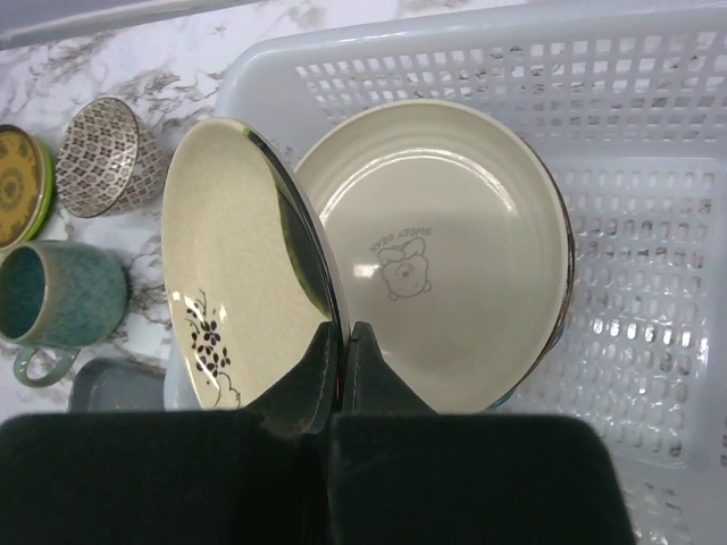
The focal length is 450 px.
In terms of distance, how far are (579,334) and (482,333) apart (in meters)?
0.082

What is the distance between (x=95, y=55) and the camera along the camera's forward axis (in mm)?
536

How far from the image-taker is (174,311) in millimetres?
239

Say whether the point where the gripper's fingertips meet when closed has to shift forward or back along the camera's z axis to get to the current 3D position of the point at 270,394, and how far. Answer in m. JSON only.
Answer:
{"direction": "back", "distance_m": 0.061}

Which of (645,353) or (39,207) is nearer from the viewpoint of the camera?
(645,353)

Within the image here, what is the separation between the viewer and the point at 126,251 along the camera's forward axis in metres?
0.472

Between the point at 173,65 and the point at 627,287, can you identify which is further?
the point at 173,65

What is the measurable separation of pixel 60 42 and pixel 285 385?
69.0cm

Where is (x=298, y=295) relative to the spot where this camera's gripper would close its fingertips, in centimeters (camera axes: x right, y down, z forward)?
(-2.0, -1.2, 2.4)

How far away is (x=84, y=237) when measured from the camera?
504mm

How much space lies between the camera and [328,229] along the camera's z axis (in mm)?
311

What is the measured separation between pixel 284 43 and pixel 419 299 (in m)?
0.182

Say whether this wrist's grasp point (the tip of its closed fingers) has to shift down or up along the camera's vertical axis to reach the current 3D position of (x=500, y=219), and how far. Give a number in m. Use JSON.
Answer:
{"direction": "up", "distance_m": 0.050}

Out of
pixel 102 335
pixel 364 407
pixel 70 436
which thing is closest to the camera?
pixel 70 436

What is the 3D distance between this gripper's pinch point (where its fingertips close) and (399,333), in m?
0.135

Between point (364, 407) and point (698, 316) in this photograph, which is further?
point (698, 316)

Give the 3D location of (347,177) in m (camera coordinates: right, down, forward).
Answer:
(-0.013, -0.066, 0.302)

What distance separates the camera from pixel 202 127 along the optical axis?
0.168m

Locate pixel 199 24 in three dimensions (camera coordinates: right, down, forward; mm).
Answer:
(-177, -266, 468)

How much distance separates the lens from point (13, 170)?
1.803 ft

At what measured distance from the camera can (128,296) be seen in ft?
1.517

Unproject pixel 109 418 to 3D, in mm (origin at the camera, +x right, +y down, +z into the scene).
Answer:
(-20, 11, 34)

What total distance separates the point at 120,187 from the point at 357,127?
31.1 cm

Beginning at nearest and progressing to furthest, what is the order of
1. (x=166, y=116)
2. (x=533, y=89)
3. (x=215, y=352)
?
(x=215, y=352)
(x=533, y=89)
(x=166, y=116)

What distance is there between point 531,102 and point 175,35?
1.332 ft

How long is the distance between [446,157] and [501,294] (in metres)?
0.087

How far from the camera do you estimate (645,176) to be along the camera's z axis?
27.9 cm
